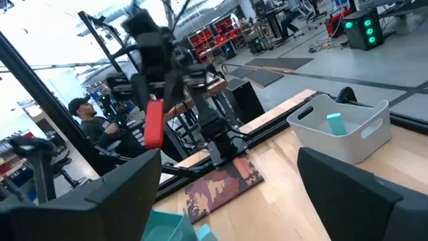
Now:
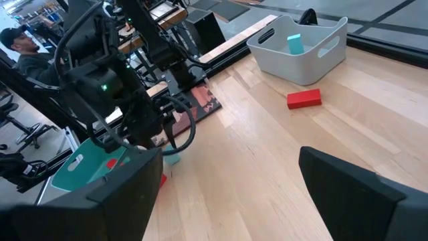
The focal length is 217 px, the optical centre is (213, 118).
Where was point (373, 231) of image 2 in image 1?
on the gripper
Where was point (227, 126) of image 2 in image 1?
[270, 202]
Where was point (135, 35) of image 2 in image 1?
[179, 102]
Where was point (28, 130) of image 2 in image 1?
[74, 183]
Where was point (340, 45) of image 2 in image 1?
[383, 125]
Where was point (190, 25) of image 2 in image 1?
[228, 92]
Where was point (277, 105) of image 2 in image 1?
hidden
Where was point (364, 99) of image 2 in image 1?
[423, 185]
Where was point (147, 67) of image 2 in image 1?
[186, 128]
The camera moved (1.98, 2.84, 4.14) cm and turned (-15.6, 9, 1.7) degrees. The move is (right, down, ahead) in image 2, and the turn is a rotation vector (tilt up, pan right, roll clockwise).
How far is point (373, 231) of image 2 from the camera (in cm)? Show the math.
In image 1: it moves with the camera, so can't triangulate
Depth ≈ 6.5 cm
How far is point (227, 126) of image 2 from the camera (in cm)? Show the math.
In image 1: (270, 202)
Lens distortion: small
Without the rotation = (270, 202) rotated by (15.6, -9, -1.7) degrees = (234, 137)
Parallax in y = 137 − 126 = 11 px
Pixels from centre = 137 − 118 = 19 px
Depth = (focal length × move down − pixels from centre × move ahead) ÷ parallax = (217 × 2.84 − 19 × 4.14) ÷ 11 = (616.28 − 78.66) ÷ 11 = 537.62 ÷ 11 = 48.9 cm
